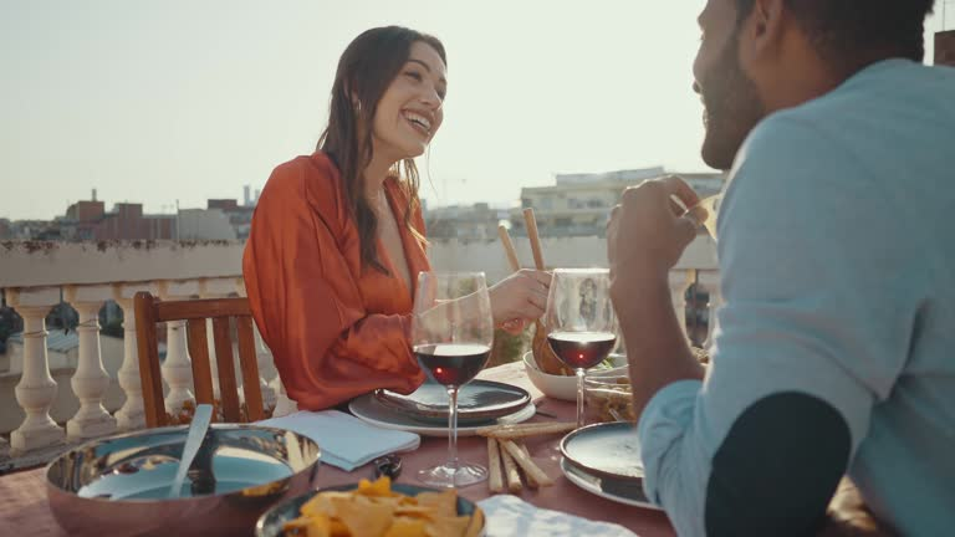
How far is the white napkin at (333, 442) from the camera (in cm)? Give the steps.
Edge pixels: (256, 422), (419, 444)
Actual size ≈ 27.8 cm
Size in pixels = √((419 - 256)² + (444 - 422)²) = 164 px
Focal length ≈ 730 px
Distance from the camera = focal length × actual size / size in pixels = 730 × 27.8 / 164 = 123.7 cm
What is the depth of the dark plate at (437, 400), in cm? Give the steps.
Edge pixels: (377, 399), (529, 393)
Actual size ≈ 31.4 cm
Size in pixels = √((529 - 377)² + (399 - 393)²) = 152 px
Distance from the camera = focal length × actual size / size in pixels = 730 × 31.4 / 152 = 150.8 cm
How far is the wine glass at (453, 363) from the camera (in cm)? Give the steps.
Edge pixels: (452, 273), (452, 487)
Actual size ≈ 33.2 cm
Size in pixels = 487 - 273 = 214 px
Distance from the camera = focal length × actual size / size in pixels = 730 × 33.2 / 214 = 113.3 cm
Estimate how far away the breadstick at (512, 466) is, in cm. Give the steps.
Edge pixels: (501, 445), (514, 493)
Actual size ≈ 7.3 cm
Size in pixels = √((514 - 501)² + (493 - 445)²) = 50 px
Distance from the camera = focal length × actual size / size in pixels = 730 × 7.3 / 50 = 106.6 cm
